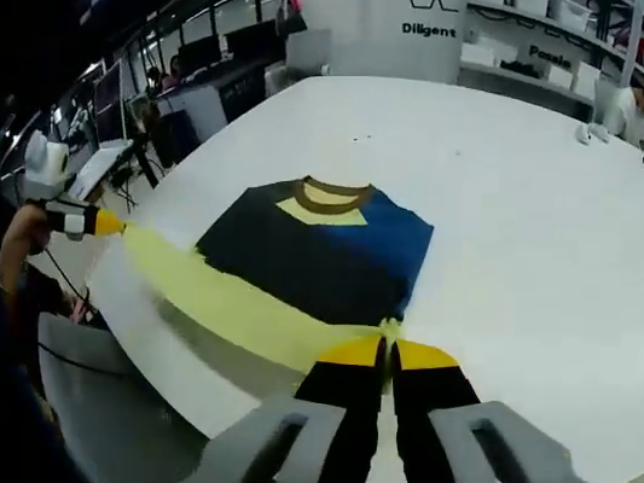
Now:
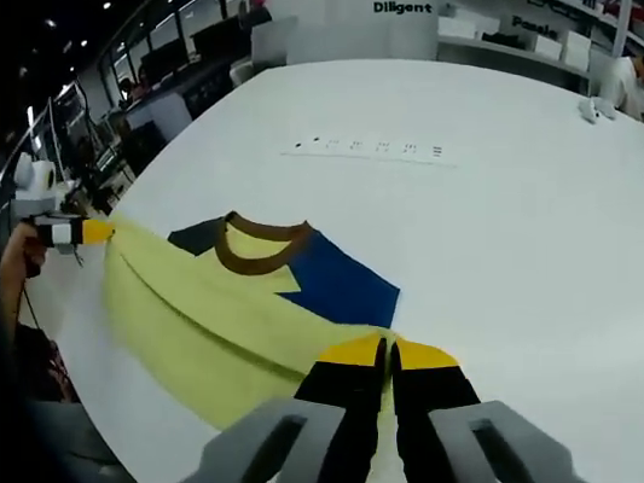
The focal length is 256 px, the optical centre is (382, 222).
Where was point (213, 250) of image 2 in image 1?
[292, 199]
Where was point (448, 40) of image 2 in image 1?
[469, 66]
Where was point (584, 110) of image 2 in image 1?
[578, 132]
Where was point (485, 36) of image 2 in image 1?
[503, 64]
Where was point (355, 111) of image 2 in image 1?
[396, 120]
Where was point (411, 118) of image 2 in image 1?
[439, 130]
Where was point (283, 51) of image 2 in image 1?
[317, 61]
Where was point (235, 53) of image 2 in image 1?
[268, 57]
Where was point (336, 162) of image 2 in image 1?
[385, 153]
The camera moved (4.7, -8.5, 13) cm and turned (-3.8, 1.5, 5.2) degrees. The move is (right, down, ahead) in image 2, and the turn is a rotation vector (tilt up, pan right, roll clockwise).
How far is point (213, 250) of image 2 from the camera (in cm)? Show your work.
In image 1: (292, 199)
Lens distortion: too large to triangulate
Depth by eye: about 26.2 cm
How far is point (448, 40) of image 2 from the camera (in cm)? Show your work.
In image 1: (469, 66)
Lens distortion: too large to triangulate
Depth by eye: about 142.1 cm
